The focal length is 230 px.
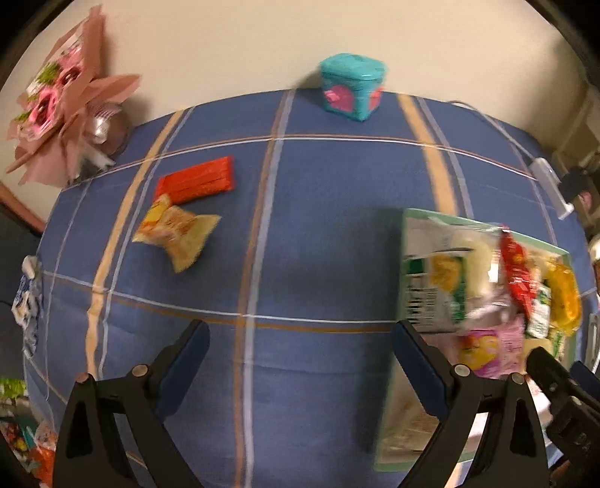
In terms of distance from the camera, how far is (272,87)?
33.8 centimetres

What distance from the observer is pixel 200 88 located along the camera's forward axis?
1.074ft

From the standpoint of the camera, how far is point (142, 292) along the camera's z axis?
8.72 inches

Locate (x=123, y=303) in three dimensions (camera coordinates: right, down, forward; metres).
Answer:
(-0.214, 0.055, 0.218)

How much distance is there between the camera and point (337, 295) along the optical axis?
0.662 feet

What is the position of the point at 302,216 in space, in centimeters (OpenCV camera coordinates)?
(0.4, -4.2, 23.4)

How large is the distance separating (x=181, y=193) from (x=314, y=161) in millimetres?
170

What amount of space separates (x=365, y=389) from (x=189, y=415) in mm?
170

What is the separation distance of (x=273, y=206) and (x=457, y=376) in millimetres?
222

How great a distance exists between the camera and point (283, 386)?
17.7cm

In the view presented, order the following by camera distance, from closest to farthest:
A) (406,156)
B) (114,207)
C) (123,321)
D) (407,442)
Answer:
(407,442), (123,321), (406,156), (114,207)

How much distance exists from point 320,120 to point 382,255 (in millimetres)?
218

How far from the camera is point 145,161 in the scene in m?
0.31

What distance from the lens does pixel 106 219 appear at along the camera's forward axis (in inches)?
10.79

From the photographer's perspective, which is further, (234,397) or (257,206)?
(257,206)

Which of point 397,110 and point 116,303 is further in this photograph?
point 397,110

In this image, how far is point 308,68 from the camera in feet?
0.98
